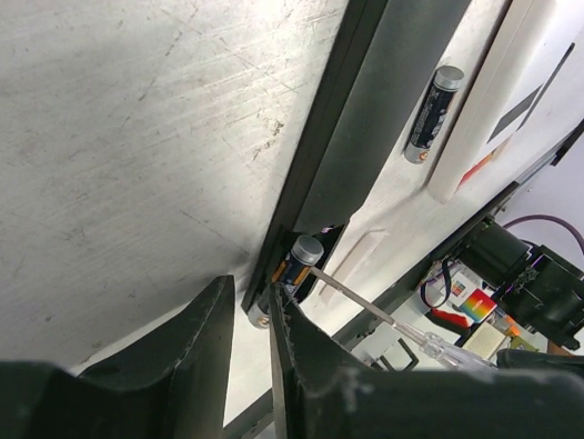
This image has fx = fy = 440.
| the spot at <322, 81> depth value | 0.116 meters. |
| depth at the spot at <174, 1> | 0.071 meters. |
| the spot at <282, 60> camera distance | 0.100 meters. |
